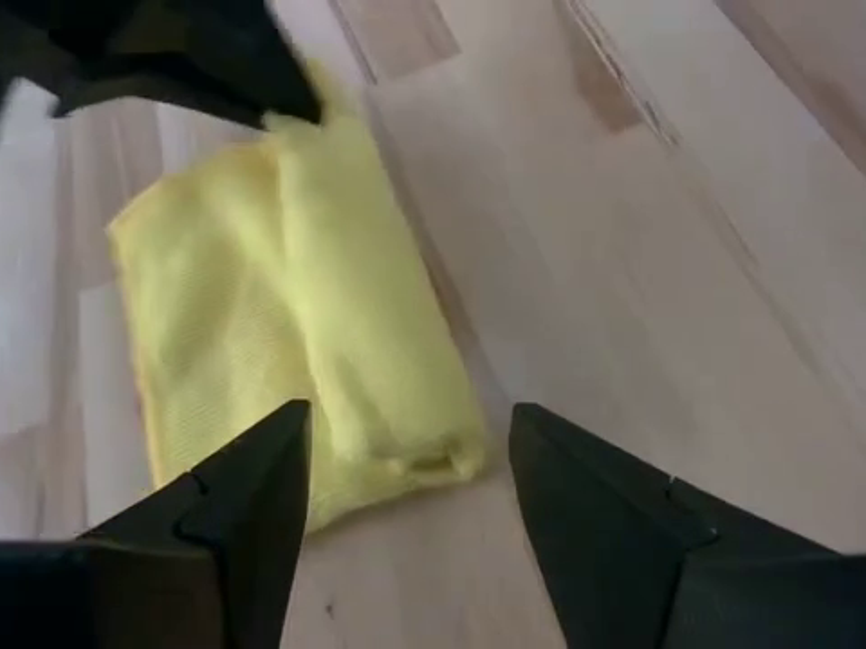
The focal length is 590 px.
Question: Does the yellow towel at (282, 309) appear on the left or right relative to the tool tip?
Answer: My answer: left.

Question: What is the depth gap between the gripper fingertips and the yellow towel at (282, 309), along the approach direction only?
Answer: 3.3 in forward.

